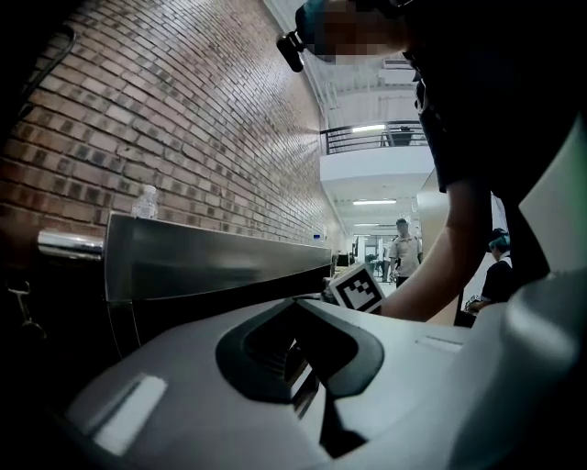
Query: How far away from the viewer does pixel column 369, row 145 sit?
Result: Roughly 99.2 in.
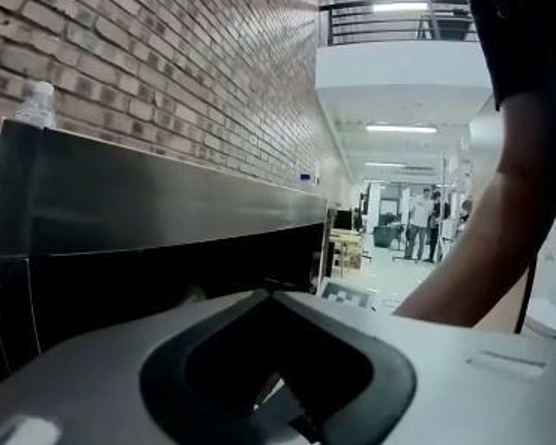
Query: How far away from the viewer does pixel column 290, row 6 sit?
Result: Roughly 57.4 in.
